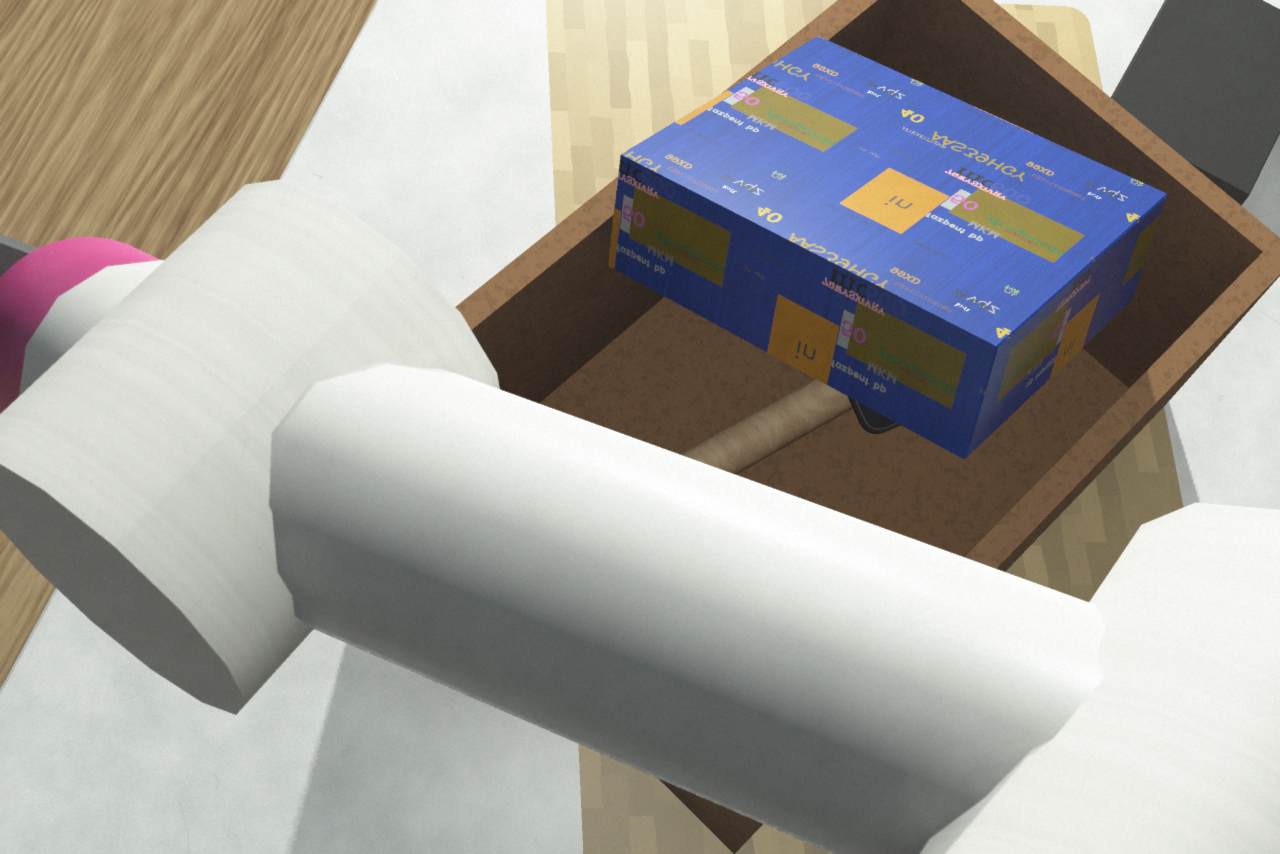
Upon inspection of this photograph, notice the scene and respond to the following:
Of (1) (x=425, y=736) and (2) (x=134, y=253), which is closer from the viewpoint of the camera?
(2) (x=134, y=253)

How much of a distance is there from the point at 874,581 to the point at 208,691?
0.18 metres

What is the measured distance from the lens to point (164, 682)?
0.95 meters

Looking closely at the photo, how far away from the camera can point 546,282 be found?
900mm

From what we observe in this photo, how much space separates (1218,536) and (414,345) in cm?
19.1

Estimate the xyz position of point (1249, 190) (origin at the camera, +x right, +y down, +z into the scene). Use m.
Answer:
(0.366, -0.142, 1.131)

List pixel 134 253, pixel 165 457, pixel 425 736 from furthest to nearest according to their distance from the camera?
pixel 425 736
pixel 134 253
pixel 165 457

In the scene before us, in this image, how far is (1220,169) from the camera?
3.722ft

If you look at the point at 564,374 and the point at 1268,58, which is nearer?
the point at 564,374

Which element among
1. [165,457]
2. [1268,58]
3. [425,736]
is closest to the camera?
[165,457]

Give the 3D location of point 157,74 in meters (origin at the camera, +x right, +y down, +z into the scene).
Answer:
(-0.536, -0.391, 2.088)

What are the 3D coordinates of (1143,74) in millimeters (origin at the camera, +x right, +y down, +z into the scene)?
(310, -217, 1158)

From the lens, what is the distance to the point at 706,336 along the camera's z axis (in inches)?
42.28

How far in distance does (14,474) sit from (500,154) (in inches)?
27.97

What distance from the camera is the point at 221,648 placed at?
42.9 centimetres

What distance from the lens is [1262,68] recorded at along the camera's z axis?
1173mm

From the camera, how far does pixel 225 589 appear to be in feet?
1.40

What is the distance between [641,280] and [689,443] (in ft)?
0.57

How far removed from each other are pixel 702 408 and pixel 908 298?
10.73 inches

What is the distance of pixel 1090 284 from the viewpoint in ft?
2.78

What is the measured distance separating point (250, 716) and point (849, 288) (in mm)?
378

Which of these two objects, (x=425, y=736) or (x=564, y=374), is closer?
(x=425, y=736)

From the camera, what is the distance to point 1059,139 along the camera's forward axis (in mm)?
1003
